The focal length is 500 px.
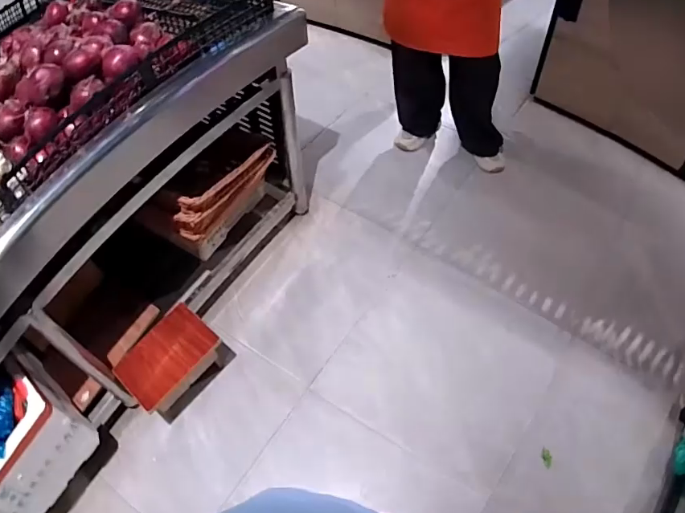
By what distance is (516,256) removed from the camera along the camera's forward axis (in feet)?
5.304

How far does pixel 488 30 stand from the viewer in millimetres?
1432

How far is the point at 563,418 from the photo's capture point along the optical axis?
1.290 m

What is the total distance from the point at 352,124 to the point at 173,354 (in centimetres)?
115.9

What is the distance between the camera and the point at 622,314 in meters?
1.513

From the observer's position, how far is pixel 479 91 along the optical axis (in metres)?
1.650

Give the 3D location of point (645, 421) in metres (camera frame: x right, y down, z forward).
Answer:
(0.936, 0.498, 1.259)

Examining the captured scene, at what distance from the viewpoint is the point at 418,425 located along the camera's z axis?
1308 millimetres

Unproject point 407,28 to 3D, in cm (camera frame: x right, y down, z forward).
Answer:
(19.9, -77.8, 153.2)

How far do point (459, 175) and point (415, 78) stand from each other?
0.413 m

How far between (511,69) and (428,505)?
6.405ft

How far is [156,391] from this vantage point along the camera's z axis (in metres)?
1.175

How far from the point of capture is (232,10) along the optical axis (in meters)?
1.012

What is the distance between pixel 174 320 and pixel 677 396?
5.296 feet

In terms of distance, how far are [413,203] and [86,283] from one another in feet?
3.738

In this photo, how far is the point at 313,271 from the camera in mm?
1566

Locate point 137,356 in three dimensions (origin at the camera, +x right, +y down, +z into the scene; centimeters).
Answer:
(-57.2, 26.0, 125.9)
